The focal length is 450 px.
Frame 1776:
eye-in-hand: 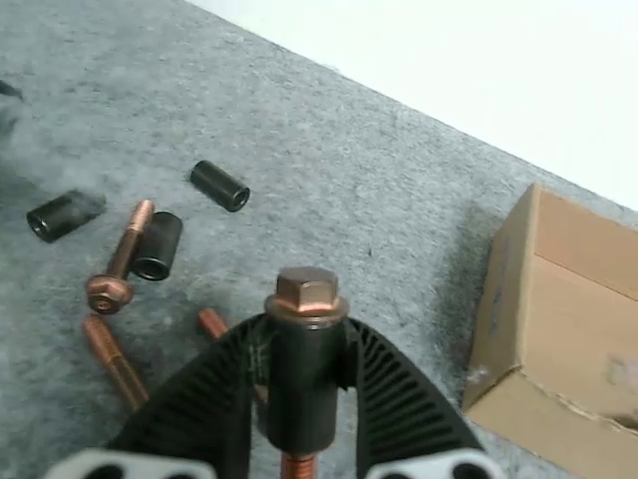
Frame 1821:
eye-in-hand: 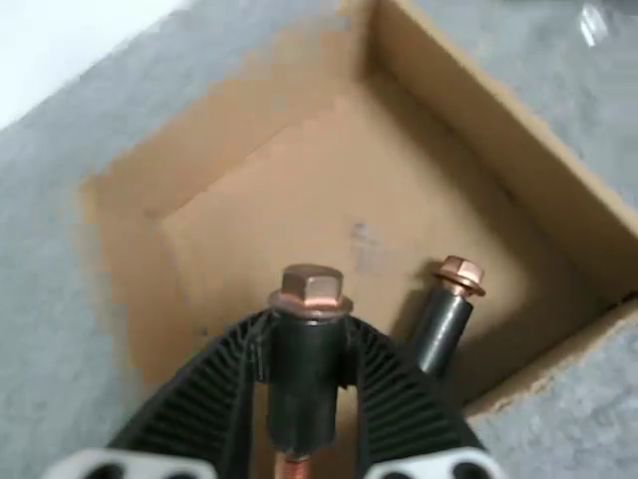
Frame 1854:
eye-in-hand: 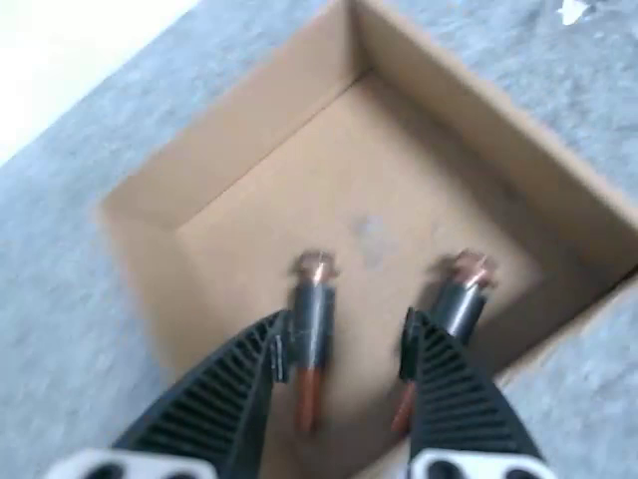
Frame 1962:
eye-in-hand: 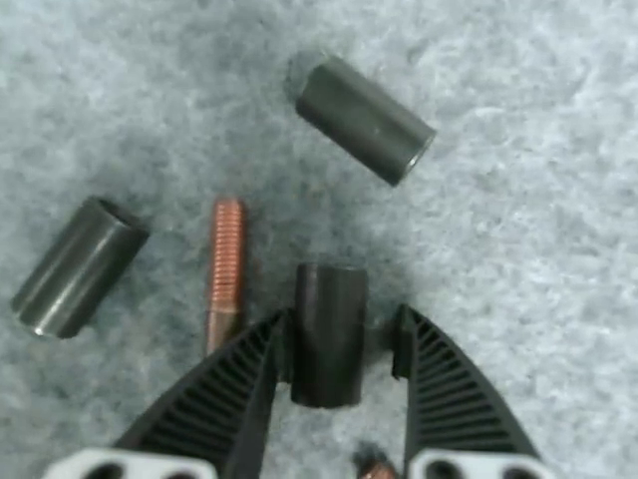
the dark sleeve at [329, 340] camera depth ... 10.9 cm
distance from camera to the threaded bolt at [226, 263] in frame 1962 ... 11.7 cm
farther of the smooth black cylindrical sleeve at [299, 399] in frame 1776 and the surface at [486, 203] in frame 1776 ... The surface at [486, 203] in frame 1776
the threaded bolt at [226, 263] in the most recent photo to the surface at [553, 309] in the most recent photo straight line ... 8.8 cm
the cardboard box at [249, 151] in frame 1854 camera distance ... 22.7 cm
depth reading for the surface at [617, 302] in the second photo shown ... 15.5 cm
